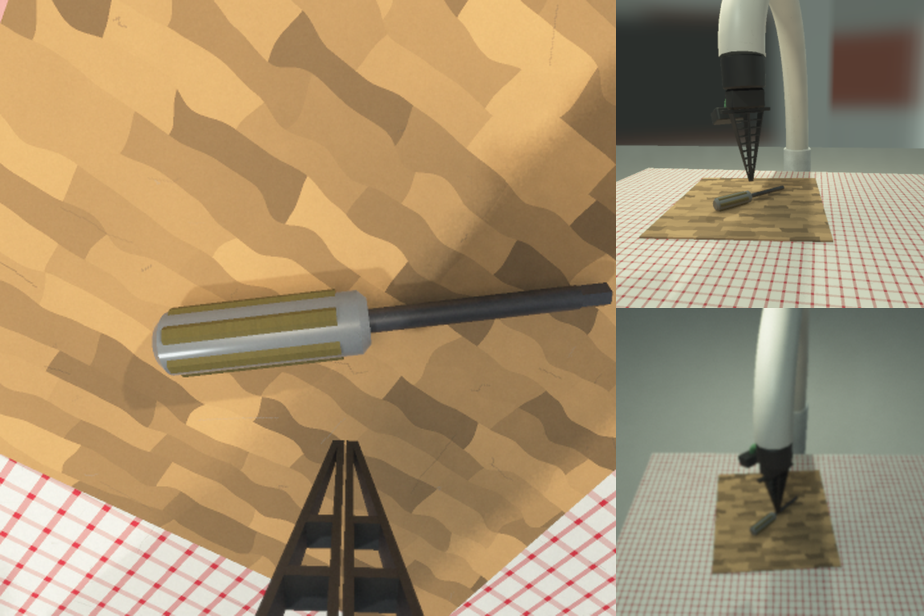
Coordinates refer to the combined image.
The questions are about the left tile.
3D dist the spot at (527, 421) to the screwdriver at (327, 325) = 9.8 centimetres.
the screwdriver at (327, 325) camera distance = 13.0 centimetres.
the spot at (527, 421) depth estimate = 16.2 centimetres.
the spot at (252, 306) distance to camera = 13.8 centimetres.
